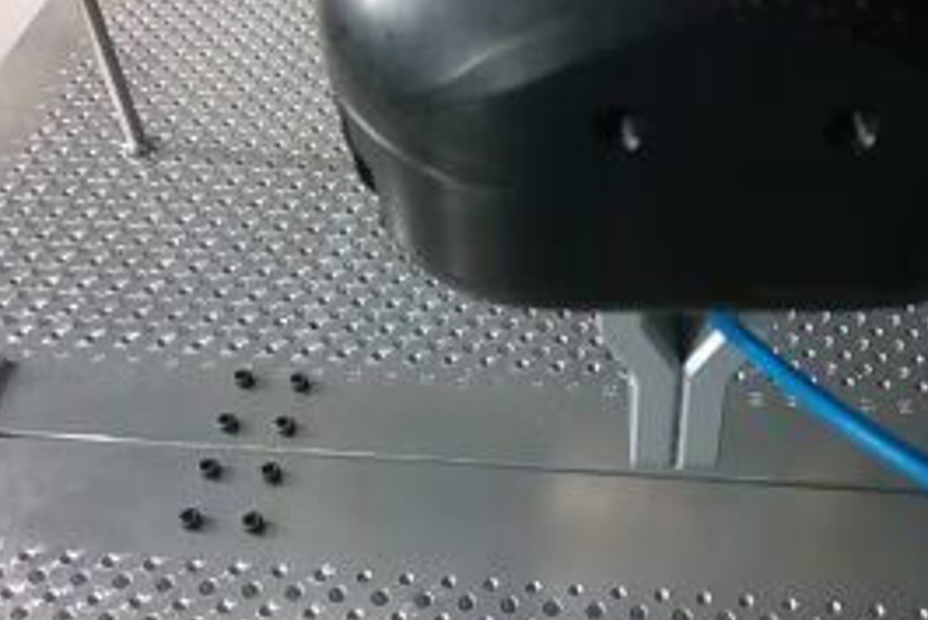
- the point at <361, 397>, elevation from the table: 0.000 m
